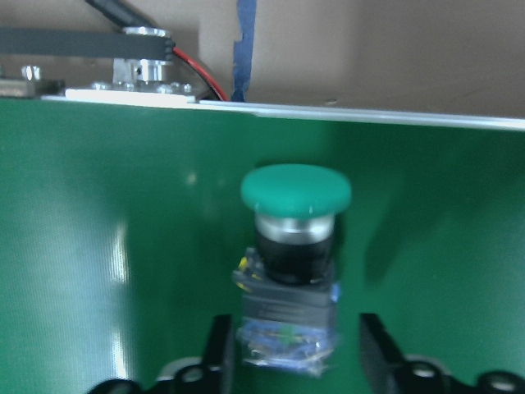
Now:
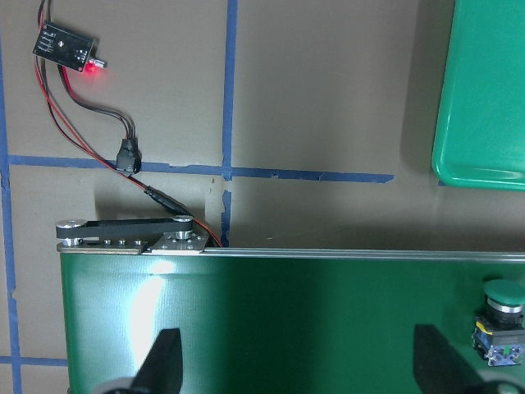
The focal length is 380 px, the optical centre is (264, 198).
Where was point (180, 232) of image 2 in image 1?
[144, 63]
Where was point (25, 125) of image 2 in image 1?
out of view
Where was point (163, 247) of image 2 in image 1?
[98, 86]
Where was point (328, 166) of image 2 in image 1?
out of view
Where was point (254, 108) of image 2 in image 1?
out of view
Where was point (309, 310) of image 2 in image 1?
[440, 246]
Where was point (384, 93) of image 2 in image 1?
out of view
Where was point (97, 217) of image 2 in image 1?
out of view
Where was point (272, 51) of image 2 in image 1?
out of view
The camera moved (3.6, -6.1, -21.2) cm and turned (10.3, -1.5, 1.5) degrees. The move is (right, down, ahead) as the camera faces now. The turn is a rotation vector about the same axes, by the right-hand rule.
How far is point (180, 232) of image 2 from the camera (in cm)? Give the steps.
Match in image 1: (144, 63)
Lens distortion: small
With the camera's turn undone = (144, 63) rotated by (-10.3, 1.5, -1.5) degrees = (157, 140)
Disparity in y = 140 - 232 = -92 px
Pixels from centre = 140 - 198 = -58 px
Depth = (focal length × move down - pixels from centre × move ahead) / disparity = (380 × (-6.1) - (-58) × (-21.2)) / (-92) = (-2318 - 1229.6) / (-92) = -3547.6 / (-92) = 38.6 cm
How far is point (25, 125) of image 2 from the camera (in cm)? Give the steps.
Match in image 1: out of view, so can't triangulate
Estimated depth ≈ 40.1 cm
